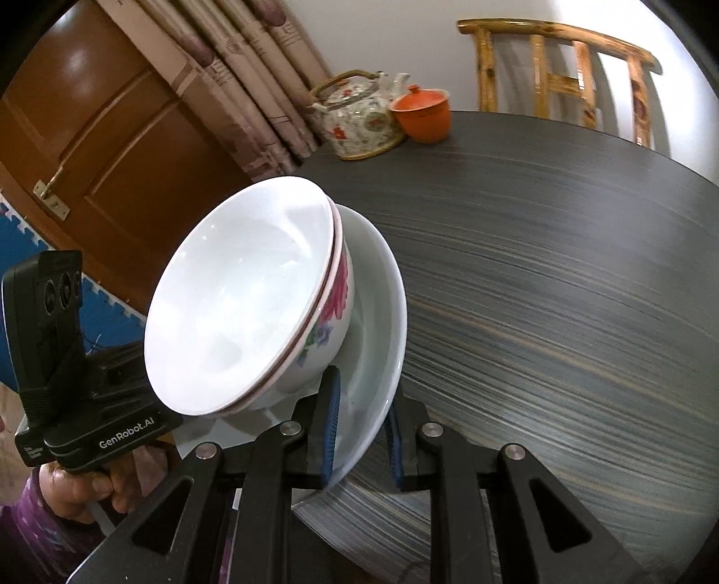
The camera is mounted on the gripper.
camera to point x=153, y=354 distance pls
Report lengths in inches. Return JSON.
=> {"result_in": 4.3}
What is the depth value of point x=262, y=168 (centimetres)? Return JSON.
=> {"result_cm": 76.8}
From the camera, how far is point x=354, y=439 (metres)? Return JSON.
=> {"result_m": 0.094}
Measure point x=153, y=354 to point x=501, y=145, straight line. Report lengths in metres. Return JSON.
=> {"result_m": 0.422}
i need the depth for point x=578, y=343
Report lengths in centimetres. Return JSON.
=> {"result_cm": 15.8}
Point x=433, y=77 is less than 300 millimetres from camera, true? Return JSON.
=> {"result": false}
